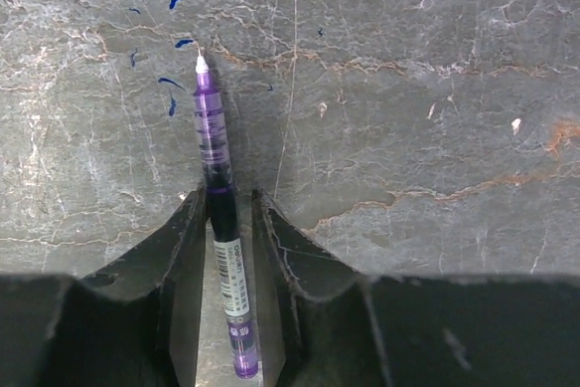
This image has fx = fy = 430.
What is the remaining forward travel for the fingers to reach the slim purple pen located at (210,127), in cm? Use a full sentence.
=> Ignoring sideways offset, the slim purple pen located at (210,127) is ahead of the fingertips along the gripper's axis by 1.2 centimeters.
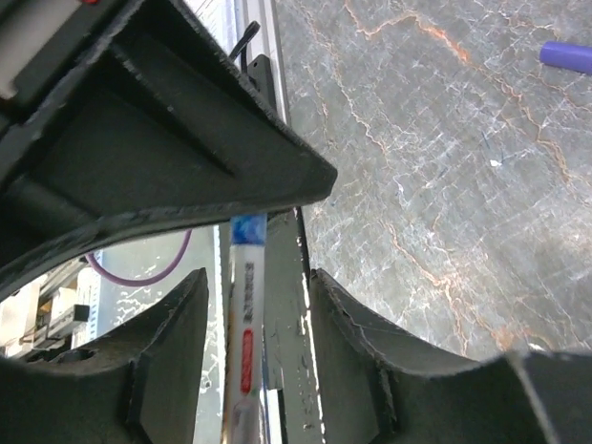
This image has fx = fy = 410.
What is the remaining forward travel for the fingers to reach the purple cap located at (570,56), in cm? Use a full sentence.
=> Ignoring sideways offset, the purple cap located at (570,56) is ahead of the fingertips along the gripper's axis by 13.7 centimeters.
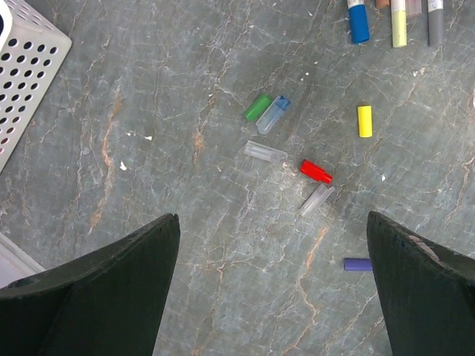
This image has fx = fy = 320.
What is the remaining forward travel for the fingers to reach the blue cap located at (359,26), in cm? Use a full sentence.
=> Ignoring sideways offset, the blue cap located at (359,26) is ahead of the fingertips along the gripper's axis by 21.4 centimeters.
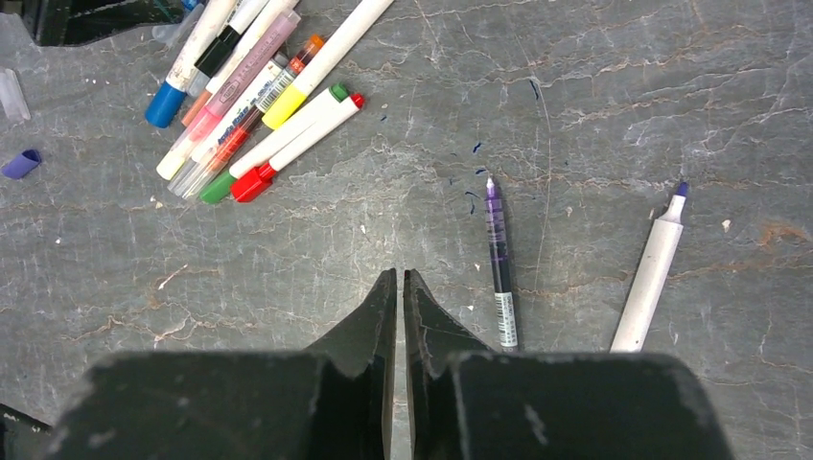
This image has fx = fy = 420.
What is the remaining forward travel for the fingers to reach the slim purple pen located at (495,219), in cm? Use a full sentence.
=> Ignoring sideways offset, the slim purple pen located at (495,219) is ahead of the fingertips along the gripper's axis by 6.6 centimeters.
